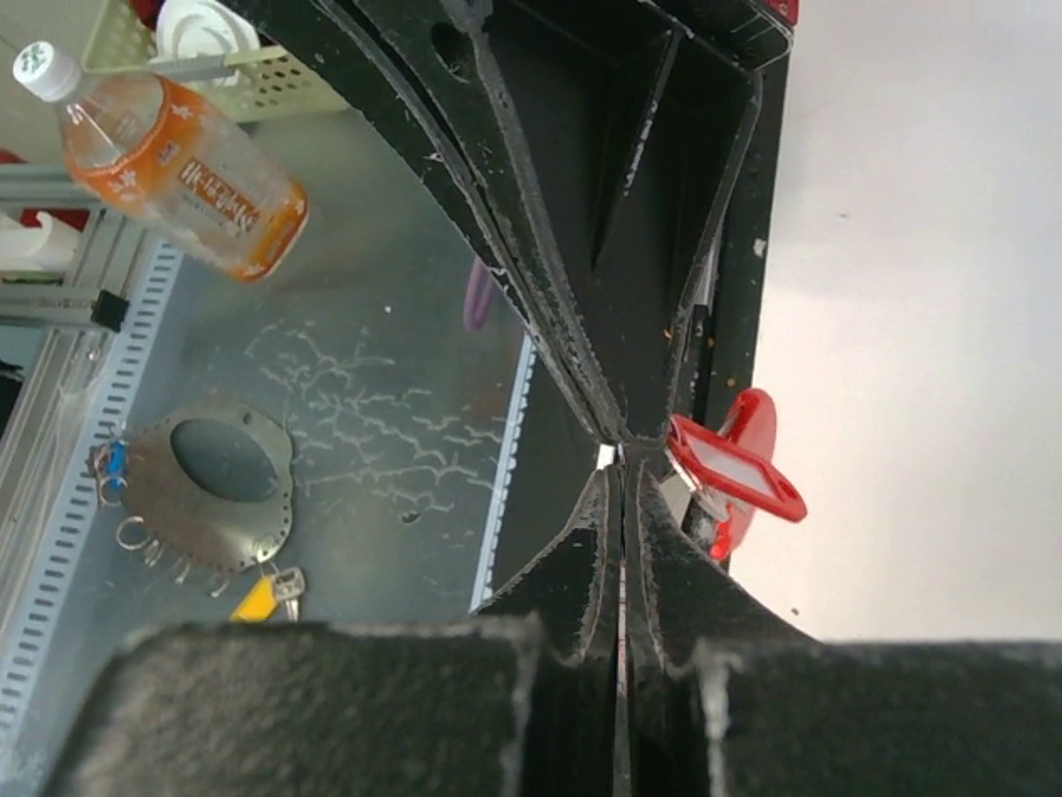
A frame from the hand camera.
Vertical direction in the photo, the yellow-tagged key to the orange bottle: up.
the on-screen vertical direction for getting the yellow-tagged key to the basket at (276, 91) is up
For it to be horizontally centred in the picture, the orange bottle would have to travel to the right.
